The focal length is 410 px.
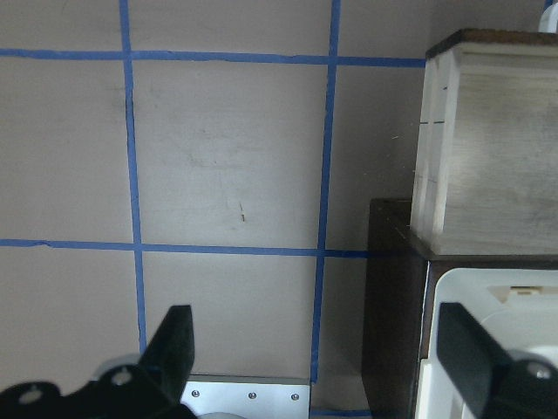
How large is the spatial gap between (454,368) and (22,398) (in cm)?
11.9

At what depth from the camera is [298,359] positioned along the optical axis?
0.57 metres

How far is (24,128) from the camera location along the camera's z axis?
1.630 feet

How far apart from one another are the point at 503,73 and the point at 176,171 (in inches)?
14.48

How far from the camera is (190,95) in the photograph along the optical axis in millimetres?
486

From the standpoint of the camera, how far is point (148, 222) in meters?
0.52

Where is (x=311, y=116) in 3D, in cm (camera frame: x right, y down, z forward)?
(3.1, -11.0, 49.0)

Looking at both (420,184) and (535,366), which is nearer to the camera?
(535,366)

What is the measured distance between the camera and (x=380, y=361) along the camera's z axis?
0.45m

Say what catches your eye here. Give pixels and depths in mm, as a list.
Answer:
- dark brown cabinet (391, 305): 407 mm

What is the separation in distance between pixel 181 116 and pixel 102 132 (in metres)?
0.10

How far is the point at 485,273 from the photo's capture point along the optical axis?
12.06 inches

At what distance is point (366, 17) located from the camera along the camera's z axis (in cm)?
46.3

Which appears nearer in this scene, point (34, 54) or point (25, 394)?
point (25, 394)

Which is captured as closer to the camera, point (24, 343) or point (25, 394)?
point (25, 394)

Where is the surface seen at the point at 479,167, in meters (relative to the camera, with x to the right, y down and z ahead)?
(0.180, -0.038, 0.378)

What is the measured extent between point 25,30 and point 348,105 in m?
0.39

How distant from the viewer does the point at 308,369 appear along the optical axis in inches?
22.65
